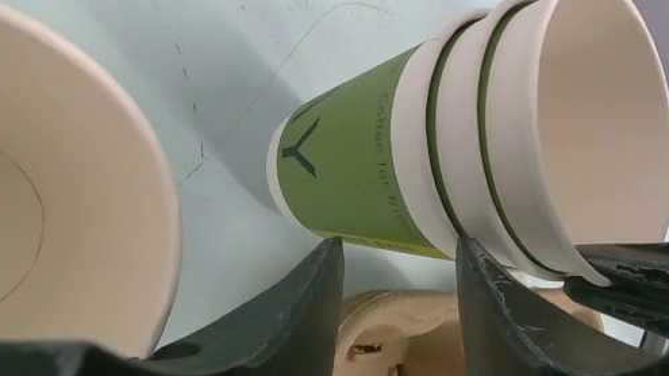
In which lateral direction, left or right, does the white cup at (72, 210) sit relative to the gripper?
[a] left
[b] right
[a] left
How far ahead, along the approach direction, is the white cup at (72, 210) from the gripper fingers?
0.8 cm
